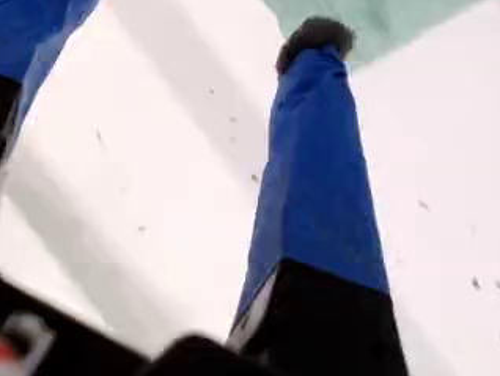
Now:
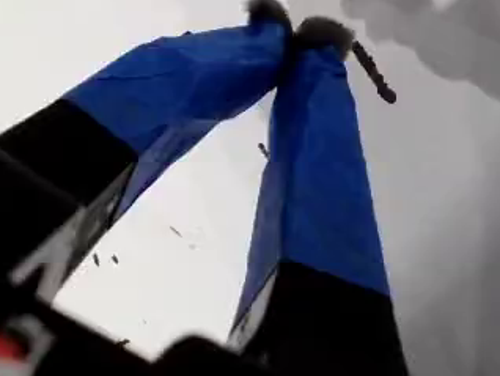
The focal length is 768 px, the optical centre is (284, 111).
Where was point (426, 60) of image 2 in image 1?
out of view
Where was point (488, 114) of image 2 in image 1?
out of view
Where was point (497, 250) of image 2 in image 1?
out of view
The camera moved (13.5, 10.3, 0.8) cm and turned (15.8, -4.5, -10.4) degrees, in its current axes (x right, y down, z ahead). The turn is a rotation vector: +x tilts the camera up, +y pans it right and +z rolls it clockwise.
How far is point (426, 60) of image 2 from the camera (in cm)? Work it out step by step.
Same point in image 1: out of view, so can't triangulate
Depth by eye: about 16.7 cm
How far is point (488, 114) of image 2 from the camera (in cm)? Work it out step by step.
Same point in image 1: out of view, so can't triangulate
Depth by eye: about 16.2 cm
